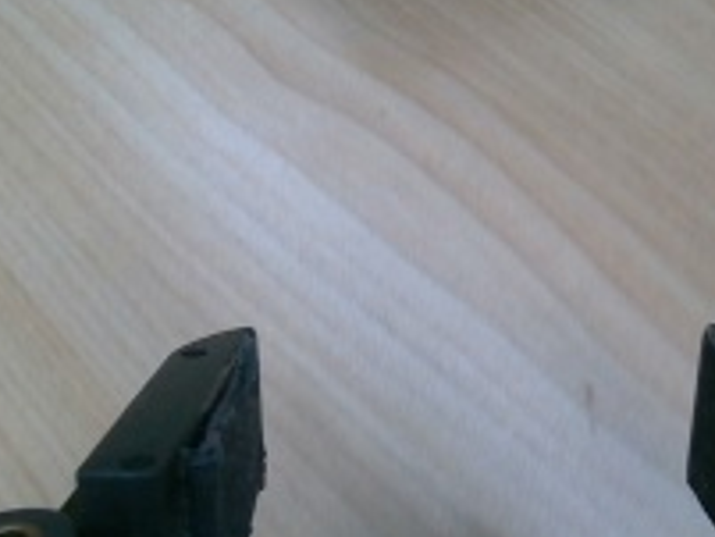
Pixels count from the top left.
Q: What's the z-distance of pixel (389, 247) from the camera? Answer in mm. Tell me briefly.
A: Somewhere near 158 millimetres.
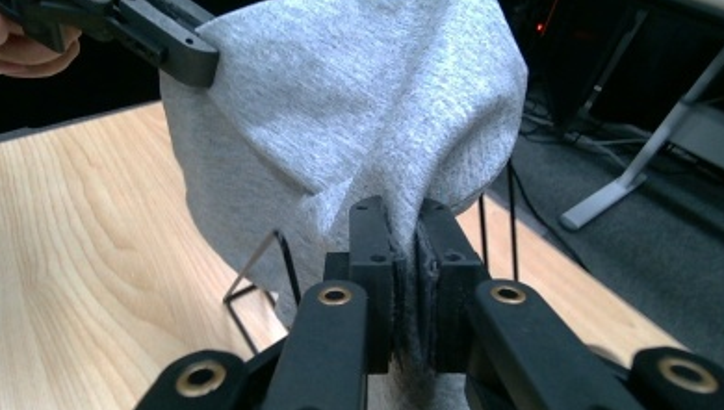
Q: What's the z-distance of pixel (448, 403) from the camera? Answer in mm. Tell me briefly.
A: Somewhere near 87 millimetres.
